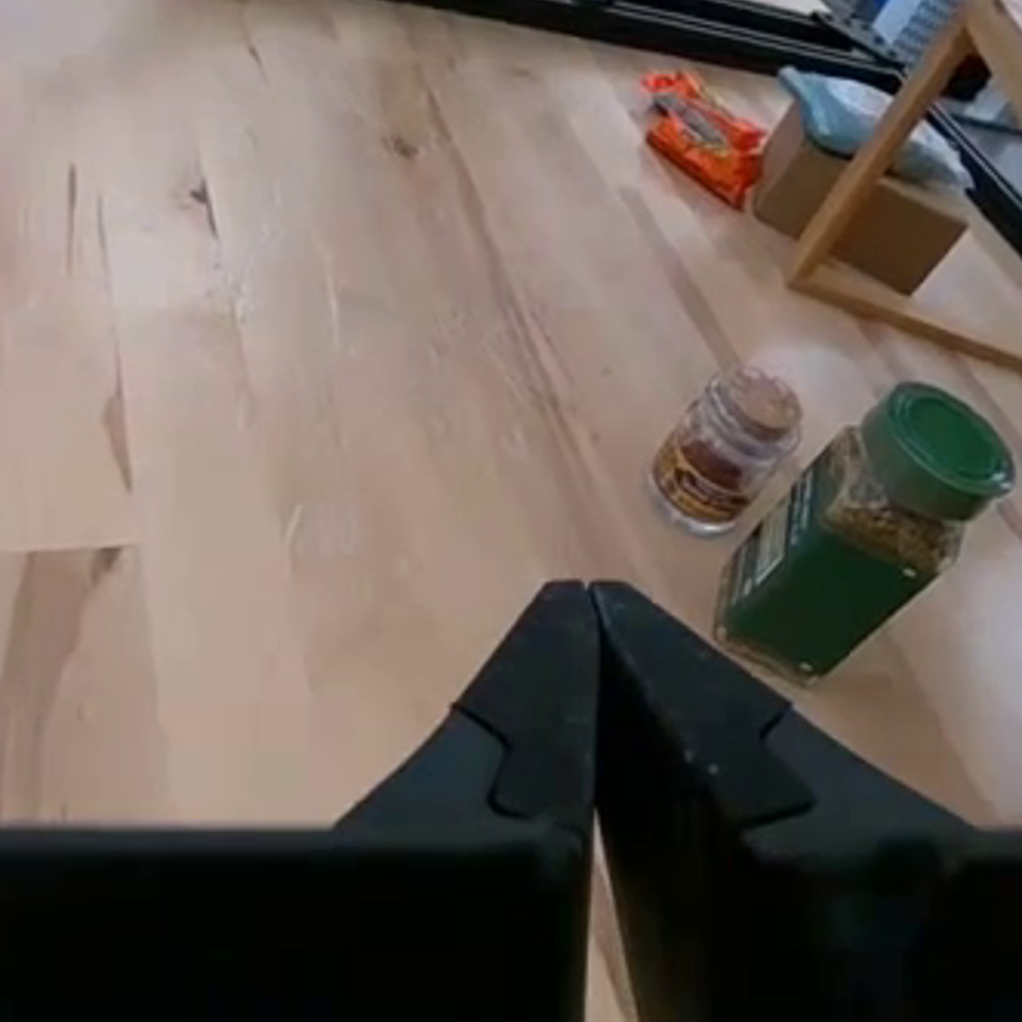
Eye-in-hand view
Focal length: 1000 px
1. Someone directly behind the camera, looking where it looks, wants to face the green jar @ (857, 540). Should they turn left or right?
Right
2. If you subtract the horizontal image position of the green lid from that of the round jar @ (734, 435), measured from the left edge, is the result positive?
No
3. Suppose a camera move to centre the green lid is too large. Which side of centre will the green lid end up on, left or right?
Left
